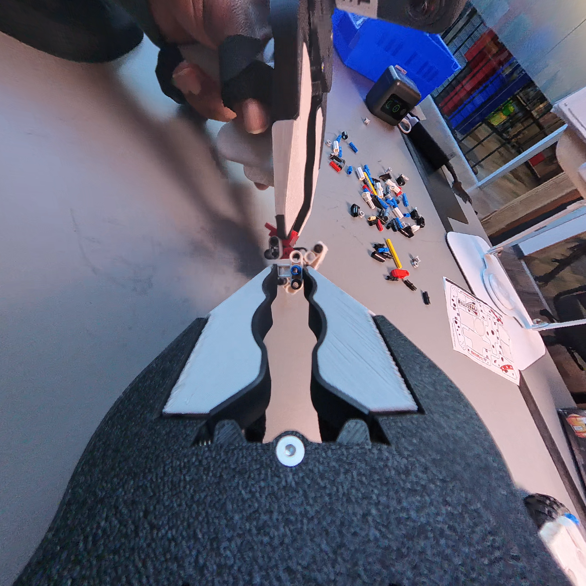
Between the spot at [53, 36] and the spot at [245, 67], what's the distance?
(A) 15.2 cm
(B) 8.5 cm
A

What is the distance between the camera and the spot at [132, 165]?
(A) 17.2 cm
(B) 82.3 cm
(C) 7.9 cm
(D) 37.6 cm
A

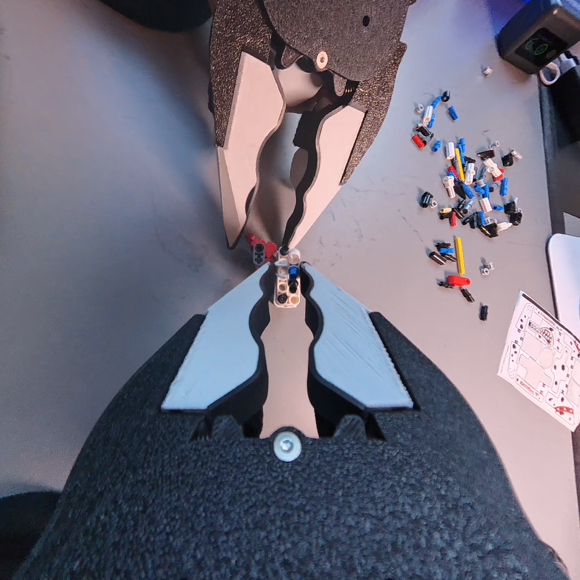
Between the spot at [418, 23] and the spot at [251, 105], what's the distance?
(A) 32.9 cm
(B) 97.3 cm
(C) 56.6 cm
A

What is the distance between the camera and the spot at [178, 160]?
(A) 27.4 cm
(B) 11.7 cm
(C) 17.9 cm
C

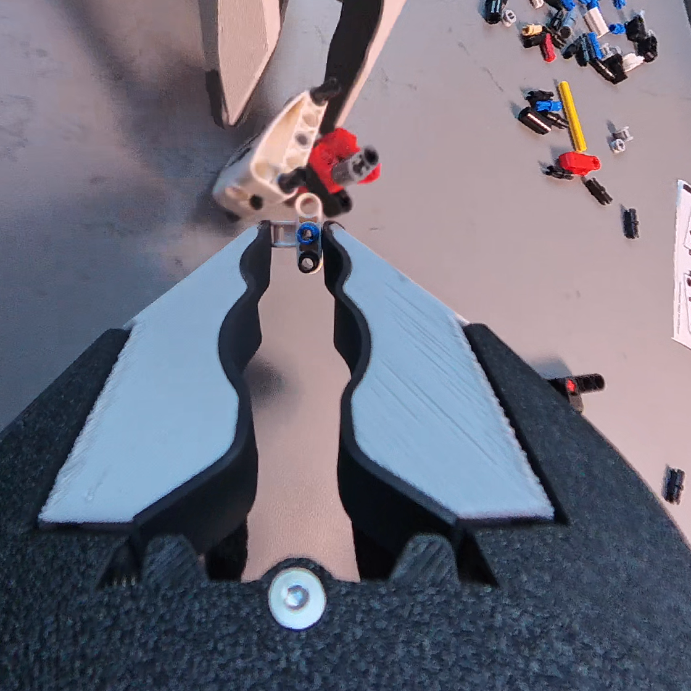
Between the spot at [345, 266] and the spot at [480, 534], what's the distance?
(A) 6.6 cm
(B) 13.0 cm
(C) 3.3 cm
A

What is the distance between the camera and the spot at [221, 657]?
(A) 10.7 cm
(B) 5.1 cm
B

